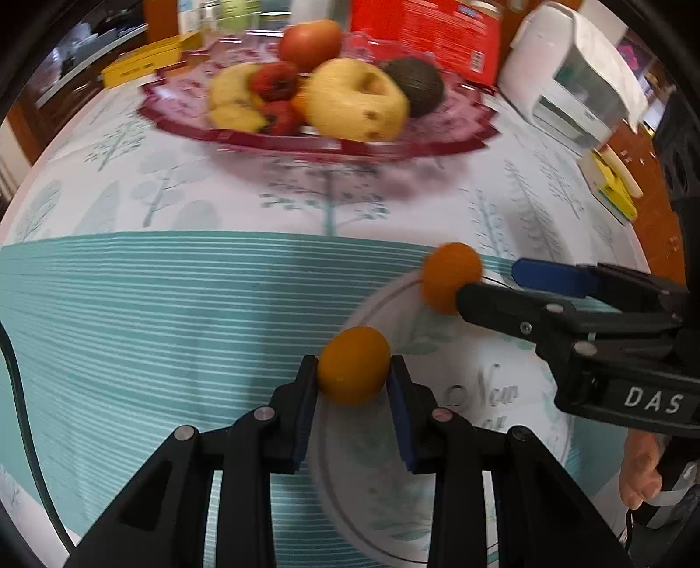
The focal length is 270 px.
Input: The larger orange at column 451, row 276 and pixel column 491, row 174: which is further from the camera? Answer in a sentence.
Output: Of the larger orange at column 451, row 276 and pixel column 491, row 174, the more remote from the camera is pixel column 491, row 174.
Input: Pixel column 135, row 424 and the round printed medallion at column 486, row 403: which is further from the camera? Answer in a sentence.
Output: Of pixel column 135, row 424 and the round printed medallion at column 486, row 403, the more remote from the camera is the round printed medallion at column 486, row 403.
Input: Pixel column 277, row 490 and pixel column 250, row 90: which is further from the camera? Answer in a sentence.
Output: Of pixel column 277, row 490 and pixel column 250, row 90, the more remote from the camera is pixel column 250, row 90.
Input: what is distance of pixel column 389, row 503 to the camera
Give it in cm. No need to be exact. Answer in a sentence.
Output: The estimated depth of pixel column 389, row 503 from the camera is 11 centimetres.
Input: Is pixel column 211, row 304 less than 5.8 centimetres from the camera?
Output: nope
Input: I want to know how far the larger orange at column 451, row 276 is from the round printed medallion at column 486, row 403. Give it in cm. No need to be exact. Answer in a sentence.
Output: A straight line from the larger orange at column 451, row 276 to the round printed medallion at column 486, row 403 would be 8 centimetres long.
